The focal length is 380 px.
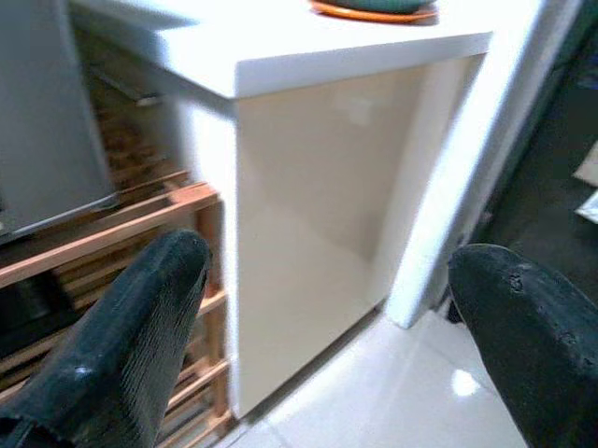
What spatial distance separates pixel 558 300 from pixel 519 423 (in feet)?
0.091

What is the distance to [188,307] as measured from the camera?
0.086 metres

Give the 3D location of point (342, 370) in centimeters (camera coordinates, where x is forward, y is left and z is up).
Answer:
(96.1, -10.9, -38.2)

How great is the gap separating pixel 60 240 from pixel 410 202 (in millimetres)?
648

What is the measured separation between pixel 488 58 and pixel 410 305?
62.8 centimetres

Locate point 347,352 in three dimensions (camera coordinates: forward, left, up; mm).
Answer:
(999, -126, -350)

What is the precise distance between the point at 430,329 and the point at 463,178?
48.2cm

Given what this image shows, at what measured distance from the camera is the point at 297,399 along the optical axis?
90.1 cm

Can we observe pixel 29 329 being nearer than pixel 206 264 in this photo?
No

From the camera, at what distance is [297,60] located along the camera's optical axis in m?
0.366

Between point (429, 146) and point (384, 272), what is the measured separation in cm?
31.8

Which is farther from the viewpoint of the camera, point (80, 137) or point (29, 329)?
point (29, 329)

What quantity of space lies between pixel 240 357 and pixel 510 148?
717 mm

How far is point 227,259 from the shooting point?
1.649ft

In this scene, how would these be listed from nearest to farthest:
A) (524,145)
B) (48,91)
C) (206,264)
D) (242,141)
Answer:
(206,264) → (48,91) → (242,141) → (524,145)

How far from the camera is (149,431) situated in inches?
2.73

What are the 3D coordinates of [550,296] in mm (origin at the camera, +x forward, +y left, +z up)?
(68, -46, -14)

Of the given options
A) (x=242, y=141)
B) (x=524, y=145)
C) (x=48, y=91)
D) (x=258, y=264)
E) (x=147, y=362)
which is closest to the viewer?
(x=147, y=362)

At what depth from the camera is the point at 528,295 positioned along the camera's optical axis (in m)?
0.071

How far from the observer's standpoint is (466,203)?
863mm

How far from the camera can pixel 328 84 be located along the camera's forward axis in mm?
441

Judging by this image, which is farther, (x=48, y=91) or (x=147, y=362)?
(x=48, y=91)

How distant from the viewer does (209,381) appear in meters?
0.690
